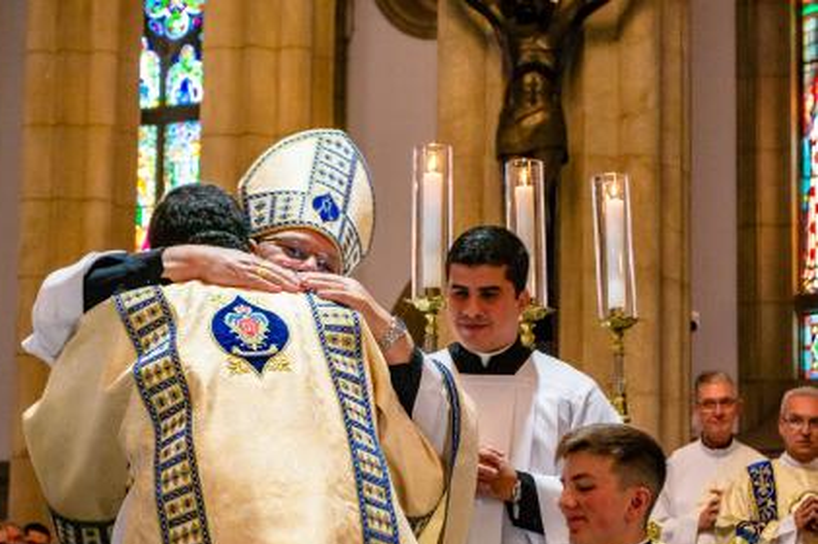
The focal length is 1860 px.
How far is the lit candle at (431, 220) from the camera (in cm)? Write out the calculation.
Edges: (432, 153), (431, 288)
Real size ~ 37.0 cm
Size in the image = sqrt((432 - 431)**2 + (288 - 153)**2) = 135 px
Distance from the camera = focal length * real size / size in the image = 1860 * 37.0 / 135 = 509.8 cm
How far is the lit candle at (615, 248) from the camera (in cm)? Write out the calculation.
Edges: (615, 198), (617, 309)
Real size ~ 30.4 cm
Size in the image = sqrt((617 - 615)**2 + (309 - 198)**2) = 111 px
Distance from the camera = focal length * real size / size in the image = 1860 * 30.4 / 111 = 509.4 cm
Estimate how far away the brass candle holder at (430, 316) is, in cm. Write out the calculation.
Edges: (413, 293), (432, 351)
Real size ~ 15.9 cm
Size in the image = sqrt((432 - 413)**2 + (351 - 293)**2) = 61 px
Distance from the camera = focal length * real size / size in the image = 1860 * 15.9 / 61 = 484.8 cm
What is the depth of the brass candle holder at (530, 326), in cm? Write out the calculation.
Edges: (545, 305), (523, 344)
Real size ~ 12.1 cm
Size in the image = sqrt((545 - 523)**2 + (344 - 305)**2) = 45 px
Distance from the camera = focal length * real size / size in the image = 1860 * 12.1 / 45 = 500.1 cm
